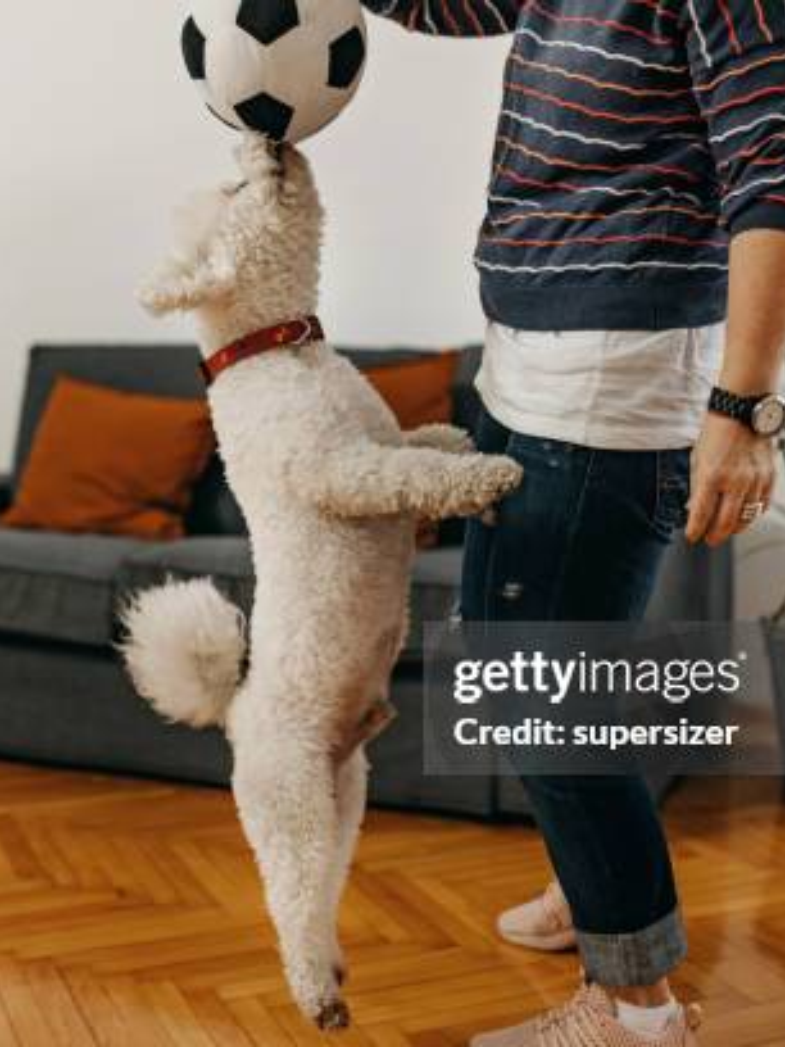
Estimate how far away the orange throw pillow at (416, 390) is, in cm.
292.6
